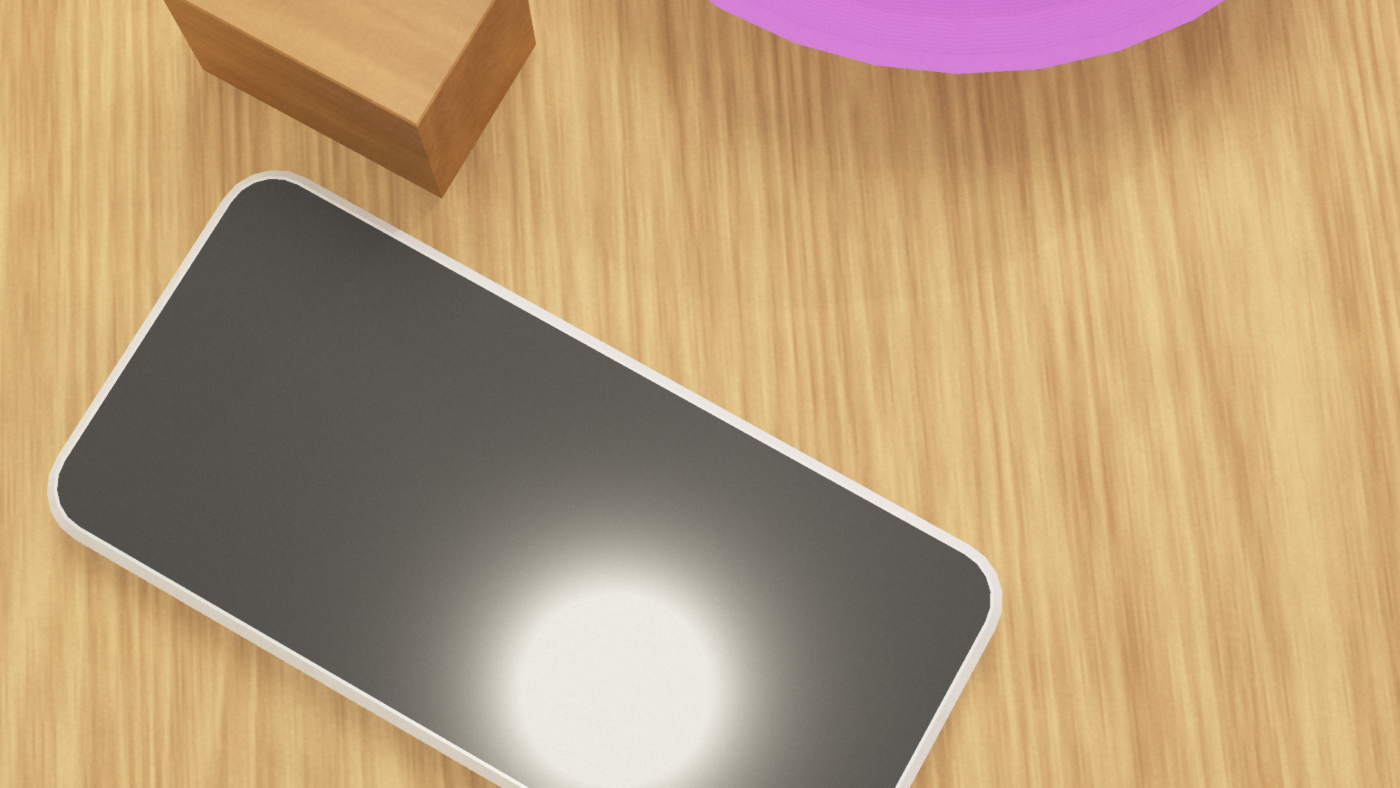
Compute the norm of the vector from point (x=326, y=484) to the phone at (x=509, y=523). Tell me briefly. -> ~0.030 metres
Q: distance between point (x=414, y=371) and point (x=29, y=227)? Tell me briefly. -> roughly 0.072 metres
distance from camera to point (x=326, y=484)? Tell me briefly. -> I'd say 0.373 metres.
How distant is point (x=754, y=335) from point (x=275, y=291)? Tell me briefly. -> Approximately 0.078 metres.
the depth at point (x=414, y=371)? Tell me briefly. -> Looks like 0.377 metres.
Between point (x=620, y=590) and point (x=368, y=721), how far is it? Tell me briefly. -> That's roughly 0.046 metres.
How far back from the lens is the phone at (x=509, y=523)? Tell me briefly. -> That's 0.371 metres.
Depth of point (x=29, y=227) from the viewer? Tell me briefly. -> Roughly 0.391 metres from the viewpoint.
